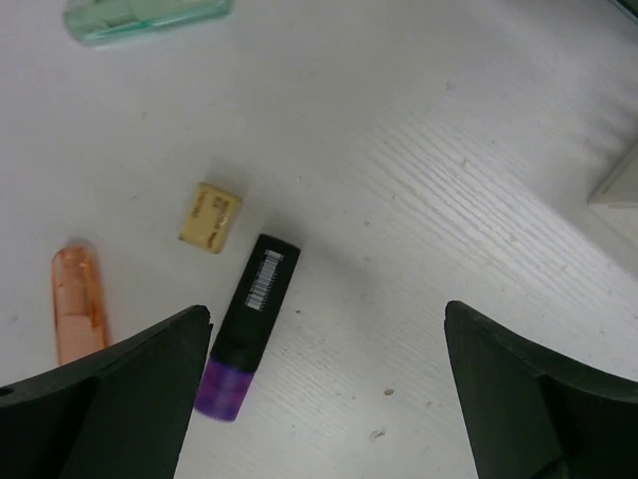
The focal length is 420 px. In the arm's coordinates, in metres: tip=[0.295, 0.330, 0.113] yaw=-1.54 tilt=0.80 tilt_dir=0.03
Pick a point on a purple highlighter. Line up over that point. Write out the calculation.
Purple highlighter: at (252, 312)
Going straight down, the gripper lands at: (332, 280)
Gap right in the picture ≈ -0.041 m
Gap up in the picture ≈ -0.015 m
Picture right, in the arm's axes = (cos(yaw), sin(yaw)) = (cos(-1.54), sin(-1.54)) = (0.031, -1.000)
Picture up, in the arm's axes = (-sin(yaw), cos(yaw)) = (1.000, 0.031)
Move = gap right × picture right + gap up × picture up = -0.041 × (0.031, -1.000) + (-0.015) × (1.000, 0.031) = (-0.016, 0.041) m
New position = tip + move = (0.295, 0.330) + (-0.016, 0.041) = (0.279, 0.371) m
Length of the move = √((-0.016)² + 0.041²) = 0.044 m
Lined up before the move (within 0.02 m)? 0.044 ≥ 0.02, so no
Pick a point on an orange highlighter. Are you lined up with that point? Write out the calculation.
Orange highlighter: at (81, 323)
Going straight down, the gripper lands at: (332, 280)
Gap right in the picture ≈ -0.136 m
Gap up in the picture ≈ -0.022 m
Picture right, in the arm's axes = (cos(yaw), sin(yaw)) = (cos(-1.54), sin(-1.54)) = (0.031, -1.000)
Picture up, in the arm's axes = (-sin(yaw), cos(yaw)) = (1.000, 0.031)
Move = gap right × picture right + gap up × picture up = -0.136 × (0.031, -1.000) + (-0.022) × (1.000, 0.031) = (-0.026, 0.135) m
New position = tip + move = (0.295, 0.330) + (-0.026, 0.135) = (0.269, 0.465) m
Length of the move = √((-0.026)² + 0.135²) = 0.137 m
Lined up (within 0.02 m)? 0.137 ≥ 0.02, so no
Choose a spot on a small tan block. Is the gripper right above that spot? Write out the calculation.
Small tan block: at (215, 207)
Going straight down, the gripper lands at: (332, 280)
Gap right in the picture ≈ -0.060 m
Gap up in the picture ≈ 0.040 m
Picture right, in the arm's axes = (cos(yaw), sin(yaw)) = (cos(-1.54), sin(-1.54)) = (0.031, -1.000)
Picture up, in the arm's axes = (-sin(yaw), cos(yaw)) = (1.000, 0.031)
Move = gap right × picture right + gap up × picture up = -0.060 × (0.031, -1.000) + 0.040 × (1.000, 0.031) = (0.038, 0.061) m
New position = tip + move = (0.295, 0.330) + (0.038, 0.061) = (0.333, 0.391) m
Length of the move = √(0.038² + 0.061²) = 0.072 m
Lined up (within 0.02 m)? 0.072 ≥ 0.02, so no
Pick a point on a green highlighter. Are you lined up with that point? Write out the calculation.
Green highlighter: at (92, 21)
Going straight down, the gripper lands at: (332, 280)
Gap right in the picture ≈ -0.118 m
Gap up in the picture ≈ 0.134 m
Picture right, in the arm's axes = (cos(yaw), sin(yaw)) = (cos(-1.54), sin(-1.54)) = (0.031, -1.000)
Picture up, in the arm's axes = (-sin(yaw), cos(yaw)) = (1.000, 0.031)
Move = gap right × picture right + gap up × picture up = -0.118 × (0.031, -1.000) + 0.134 × (1.000, 0.031) = (0.130, 0.122) m
New position = tip + move = (0.295, 0.330) + (0.130, 0.122) = (0.425, 0.452) m
Length of the move = √(0.130² + 0.122²) = 0.178 m
Lined up (within 0.02 m)? 0.178 ≥ 0.02, so no
